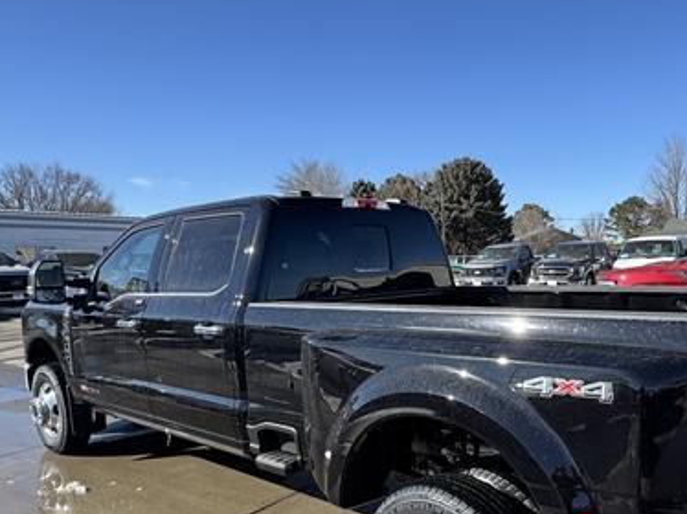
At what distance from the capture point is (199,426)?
4.23m

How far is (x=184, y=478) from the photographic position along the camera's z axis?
5212 mm

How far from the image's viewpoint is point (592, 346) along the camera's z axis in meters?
2.11

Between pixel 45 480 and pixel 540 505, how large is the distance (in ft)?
14.6

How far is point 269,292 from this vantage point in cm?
383

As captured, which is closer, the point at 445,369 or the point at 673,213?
the point at 445,369

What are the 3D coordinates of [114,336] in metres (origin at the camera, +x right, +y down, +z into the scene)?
(-1.61, 0.58, 5.05)

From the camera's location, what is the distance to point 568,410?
209 cm

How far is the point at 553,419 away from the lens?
2.13 meters

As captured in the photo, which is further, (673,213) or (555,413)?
(673,213)

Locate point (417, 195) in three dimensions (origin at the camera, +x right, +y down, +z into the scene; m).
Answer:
(6.82, -5.47, 62.06)

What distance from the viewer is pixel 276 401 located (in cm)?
354

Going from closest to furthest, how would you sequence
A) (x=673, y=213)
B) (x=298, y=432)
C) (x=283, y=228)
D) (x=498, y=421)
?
(x=498, y=421) < (x=298, y=432) < (x=283, y=228) < (x=673, y=213)

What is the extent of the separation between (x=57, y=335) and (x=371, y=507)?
10.4 ft

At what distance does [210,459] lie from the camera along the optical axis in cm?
566

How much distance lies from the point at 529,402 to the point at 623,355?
0.36m

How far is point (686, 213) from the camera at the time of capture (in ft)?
226

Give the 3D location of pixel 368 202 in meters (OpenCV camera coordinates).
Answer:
(0.17, -0.34, 4.46)

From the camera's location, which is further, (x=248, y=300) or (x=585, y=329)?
(x=248, y=300)

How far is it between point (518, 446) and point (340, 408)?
0.94 m

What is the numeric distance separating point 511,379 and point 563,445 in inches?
11.2

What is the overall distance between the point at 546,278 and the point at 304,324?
22.5 meters

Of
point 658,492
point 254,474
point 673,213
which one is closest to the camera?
point 658,492
